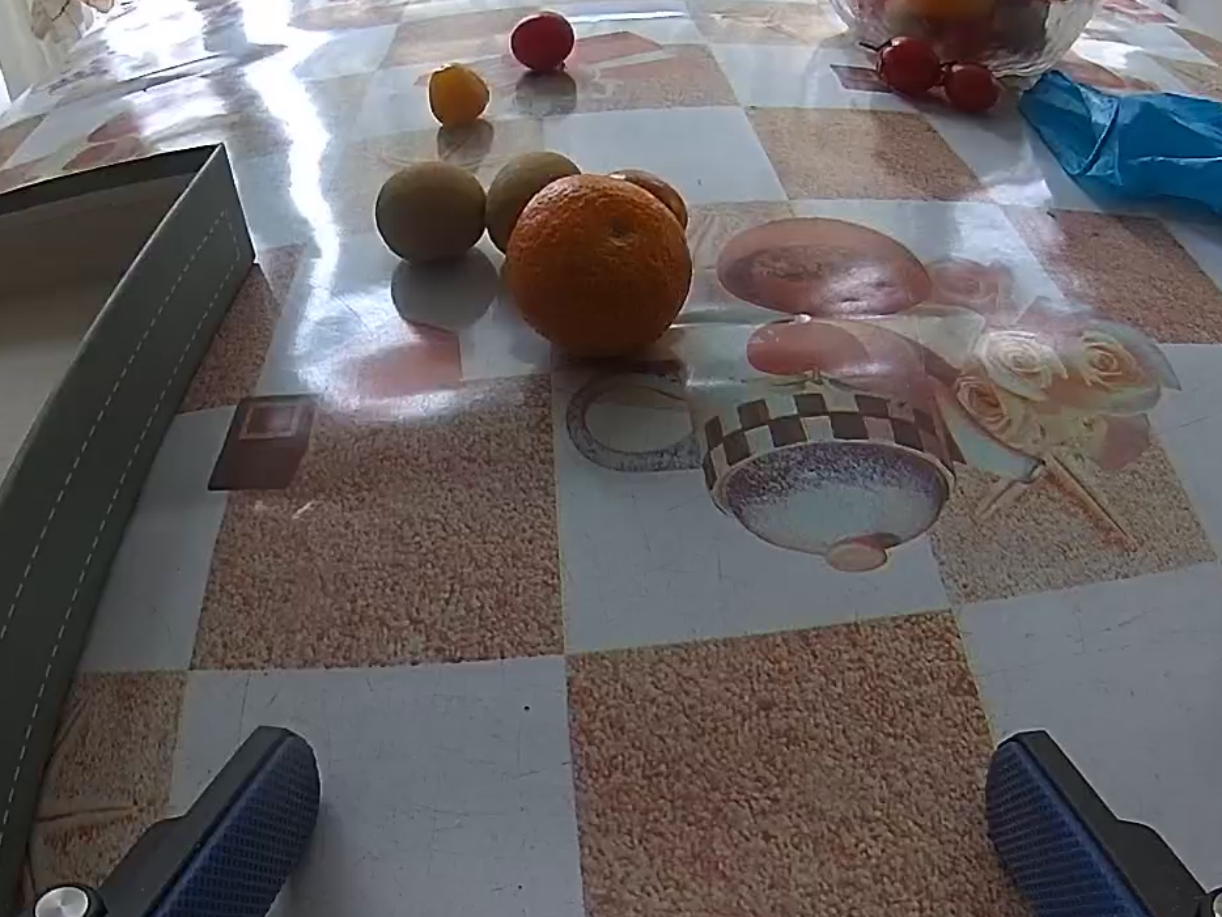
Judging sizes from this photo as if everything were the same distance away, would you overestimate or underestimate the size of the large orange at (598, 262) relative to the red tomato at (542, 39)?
Overestimate.
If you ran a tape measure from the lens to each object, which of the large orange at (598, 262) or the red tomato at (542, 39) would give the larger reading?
The red tomato.
